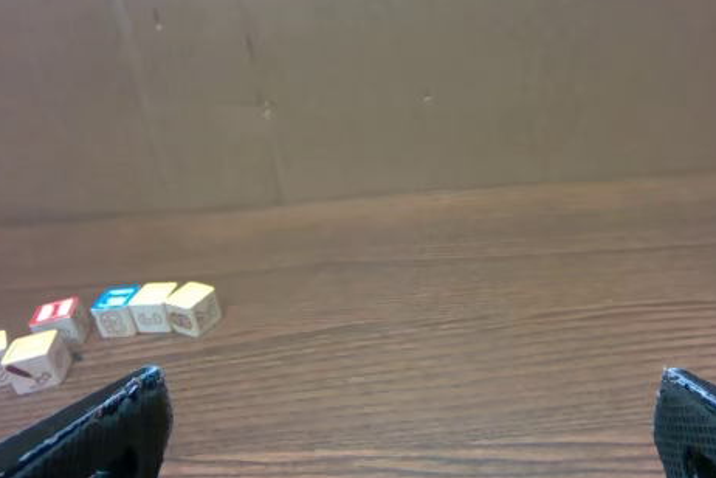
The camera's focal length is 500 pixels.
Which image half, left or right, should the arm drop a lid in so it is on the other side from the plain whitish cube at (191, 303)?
right
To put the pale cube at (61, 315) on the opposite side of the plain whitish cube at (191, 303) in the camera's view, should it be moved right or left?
right
